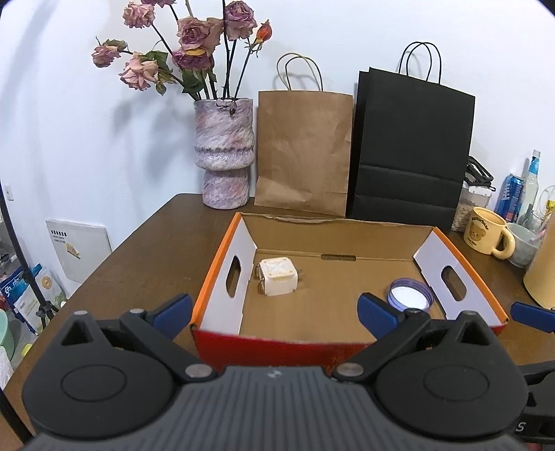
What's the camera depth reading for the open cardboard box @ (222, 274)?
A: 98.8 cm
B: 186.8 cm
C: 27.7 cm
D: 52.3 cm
C
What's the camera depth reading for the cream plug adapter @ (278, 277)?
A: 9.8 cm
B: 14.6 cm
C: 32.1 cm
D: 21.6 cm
C
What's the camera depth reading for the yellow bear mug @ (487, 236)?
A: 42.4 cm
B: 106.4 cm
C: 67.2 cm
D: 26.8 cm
A
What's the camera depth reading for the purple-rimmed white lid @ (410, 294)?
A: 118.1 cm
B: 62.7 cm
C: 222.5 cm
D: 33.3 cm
D
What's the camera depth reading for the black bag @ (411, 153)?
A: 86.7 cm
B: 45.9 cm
B
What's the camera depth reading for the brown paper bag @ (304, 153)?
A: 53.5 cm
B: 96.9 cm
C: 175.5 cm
A
